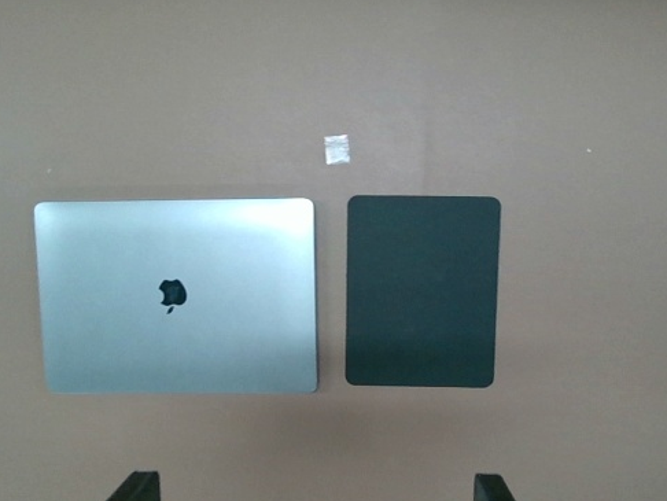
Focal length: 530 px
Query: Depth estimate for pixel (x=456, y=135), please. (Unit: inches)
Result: 22.2
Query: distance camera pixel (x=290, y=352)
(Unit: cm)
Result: 57.7
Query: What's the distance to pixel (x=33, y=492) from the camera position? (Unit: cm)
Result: 61.3
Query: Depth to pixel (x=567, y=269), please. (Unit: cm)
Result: 56.3
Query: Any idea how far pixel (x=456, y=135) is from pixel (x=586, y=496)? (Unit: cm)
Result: 42.8
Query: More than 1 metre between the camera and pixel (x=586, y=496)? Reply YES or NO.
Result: NO
